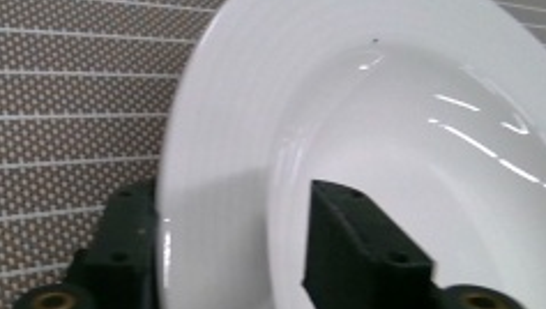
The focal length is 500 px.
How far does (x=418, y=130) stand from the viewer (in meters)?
0.186

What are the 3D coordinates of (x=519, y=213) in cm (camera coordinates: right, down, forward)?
(8.9, 2.2, 19.8)

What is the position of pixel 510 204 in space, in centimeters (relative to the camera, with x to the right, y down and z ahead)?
(8.5, 1.9, 19.8)

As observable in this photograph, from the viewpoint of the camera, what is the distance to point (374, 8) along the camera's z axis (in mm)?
163

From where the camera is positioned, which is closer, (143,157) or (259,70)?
(259,70)

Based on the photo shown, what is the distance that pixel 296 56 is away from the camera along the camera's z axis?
127mm

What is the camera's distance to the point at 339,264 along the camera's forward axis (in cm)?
8.2

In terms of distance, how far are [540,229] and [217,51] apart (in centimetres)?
15.0

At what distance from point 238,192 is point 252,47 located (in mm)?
37

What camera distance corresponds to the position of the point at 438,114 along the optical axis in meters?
0.189

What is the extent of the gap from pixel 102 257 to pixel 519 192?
172 millimetres

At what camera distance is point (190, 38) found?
0.530 feet

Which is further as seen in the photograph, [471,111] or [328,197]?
[471,111]

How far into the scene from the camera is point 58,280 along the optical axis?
10.8cm

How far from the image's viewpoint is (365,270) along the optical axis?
0.243 feet

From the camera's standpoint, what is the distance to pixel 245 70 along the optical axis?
110 millimetres

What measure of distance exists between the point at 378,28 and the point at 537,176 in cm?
8.8

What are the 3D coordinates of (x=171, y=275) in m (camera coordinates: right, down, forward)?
(-0.017, 0.020, 0.081)

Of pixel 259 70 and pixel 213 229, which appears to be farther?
pixel 259 70

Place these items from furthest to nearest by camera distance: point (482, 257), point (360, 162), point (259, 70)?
point (482, 257), point (360, 162), point (259, 70)

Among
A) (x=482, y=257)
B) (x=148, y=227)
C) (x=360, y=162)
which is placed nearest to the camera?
(x=148, y=227)

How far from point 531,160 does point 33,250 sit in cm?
17.6

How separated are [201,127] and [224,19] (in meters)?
0.029
